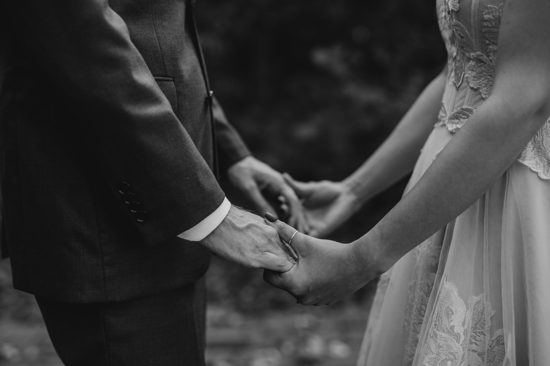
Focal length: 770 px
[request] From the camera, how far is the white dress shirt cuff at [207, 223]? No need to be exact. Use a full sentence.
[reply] The distance from the camera to the white dress shirt cuff at [207, 223] is 43 inches.
